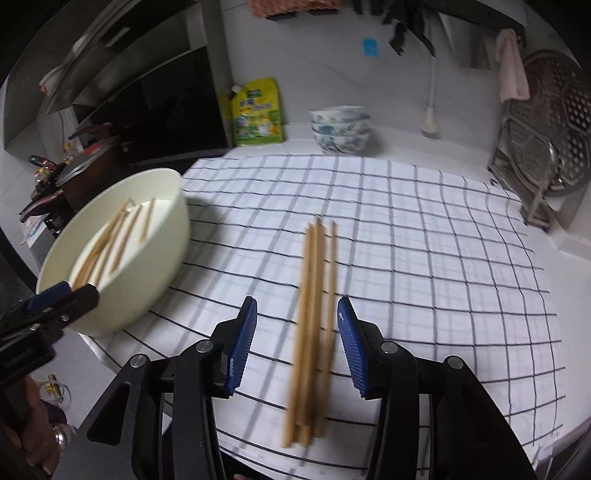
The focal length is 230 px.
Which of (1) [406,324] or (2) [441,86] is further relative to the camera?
(2) [441,86]

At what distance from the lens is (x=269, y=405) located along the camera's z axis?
150 mm

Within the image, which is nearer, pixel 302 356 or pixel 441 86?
pixel 302 356

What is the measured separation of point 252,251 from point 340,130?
26.8cm

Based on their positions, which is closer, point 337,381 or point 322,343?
point 337,381

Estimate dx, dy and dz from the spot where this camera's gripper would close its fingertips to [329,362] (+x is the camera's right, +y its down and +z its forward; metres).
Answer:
(0.026, 0.055, 0.043)

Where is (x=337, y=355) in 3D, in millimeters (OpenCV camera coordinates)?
(34, 88, 176)

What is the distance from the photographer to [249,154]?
1.604ft

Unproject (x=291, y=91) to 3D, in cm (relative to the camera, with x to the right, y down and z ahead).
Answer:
(-1.1, -38.1, 44.2)

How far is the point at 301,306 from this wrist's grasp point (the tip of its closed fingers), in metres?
0.08

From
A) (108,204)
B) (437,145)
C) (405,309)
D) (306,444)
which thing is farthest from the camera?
(437,145)

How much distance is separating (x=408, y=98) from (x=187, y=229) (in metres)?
0.51

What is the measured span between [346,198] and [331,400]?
0.874ft

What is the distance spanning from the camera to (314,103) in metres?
0.45

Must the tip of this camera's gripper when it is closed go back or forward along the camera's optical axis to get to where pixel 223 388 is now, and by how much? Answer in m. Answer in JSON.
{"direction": "back", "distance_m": 0.068}

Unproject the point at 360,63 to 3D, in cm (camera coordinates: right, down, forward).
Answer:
(13.7, -40.6, 34.8)

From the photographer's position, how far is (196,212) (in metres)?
0.34

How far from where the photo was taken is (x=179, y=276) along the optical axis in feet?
0.83

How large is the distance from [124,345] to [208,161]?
1.354 ft

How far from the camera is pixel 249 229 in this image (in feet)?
0.98

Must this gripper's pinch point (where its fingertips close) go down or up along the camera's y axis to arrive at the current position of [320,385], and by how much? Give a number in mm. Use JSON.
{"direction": "down", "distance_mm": 71}

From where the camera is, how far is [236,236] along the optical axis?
290mm

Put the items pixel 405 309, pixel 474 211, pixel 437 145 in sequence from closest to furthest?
pixel 405 309
pixel 474 211
pixel 437 145

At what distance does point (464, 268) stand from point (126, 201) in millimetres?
548

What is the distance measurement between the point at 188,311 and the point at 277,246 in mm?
127

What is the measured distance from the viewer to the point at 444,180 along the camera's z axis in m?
0.31

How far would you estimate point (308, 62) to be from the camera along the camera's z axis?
37.7 cm
